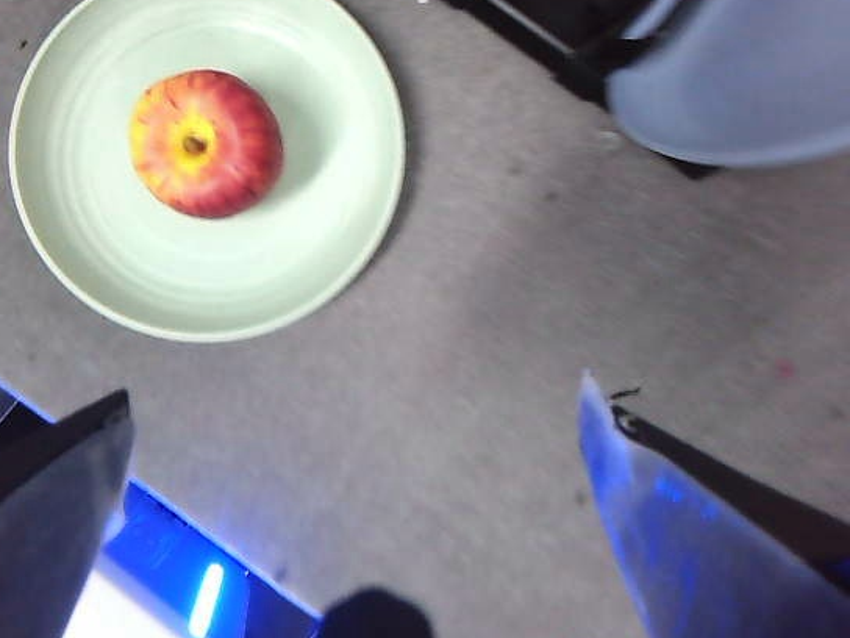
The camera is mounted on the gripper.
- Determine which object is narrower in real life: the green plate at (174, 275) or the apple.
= apple
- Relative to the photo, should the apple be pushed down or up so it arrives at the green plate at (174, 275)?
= down
